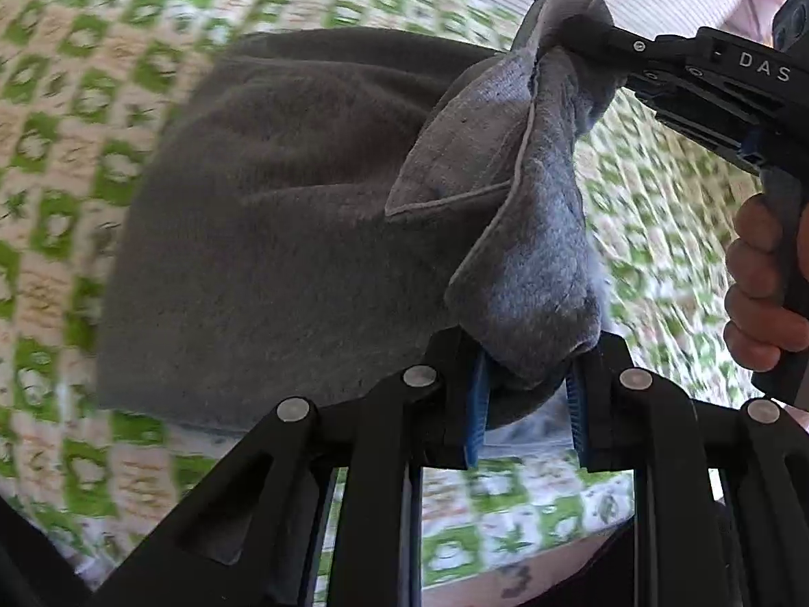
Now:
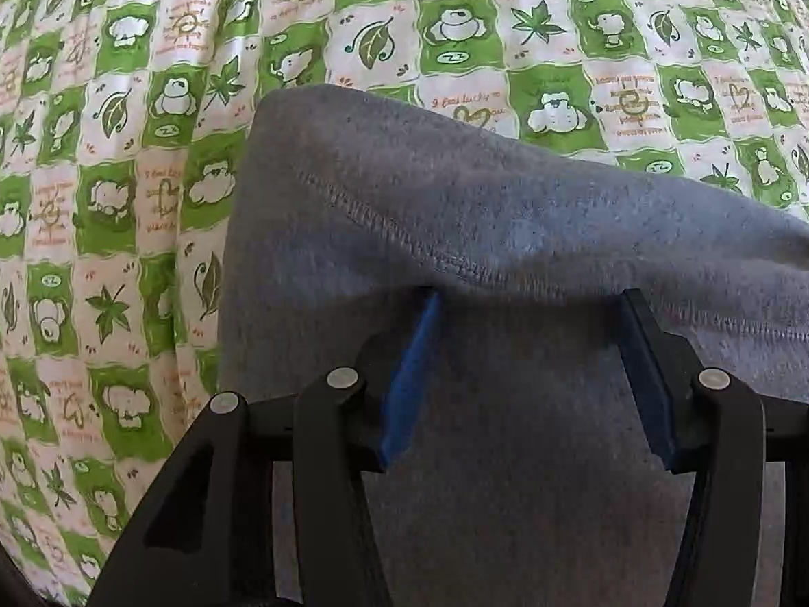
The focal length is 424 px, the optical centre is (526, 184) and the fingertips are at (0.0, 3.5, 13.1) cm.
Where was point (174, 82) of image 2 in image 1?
[221, 27]
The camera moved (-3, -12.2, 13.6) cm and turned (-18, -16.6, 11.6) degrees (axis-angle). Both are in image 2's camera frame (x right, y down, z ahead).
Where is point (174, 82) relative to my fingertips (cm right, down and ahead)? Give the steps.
Match in image 1: (221, 27)
Lens distortion: too large to triangulate
Depth by eye ≈ 15.0 cm
Right of the camera ≈ -17.3 cm
Down from the camera ≈ -5.0 cm
From the fingertips = (right, down, depth) - fingertips = (-17.3, -5.0, 15.0) - (0.0, 3.5, 13.1) = (-17.3, -8.5, 1.9) cm
Between the fingers? no
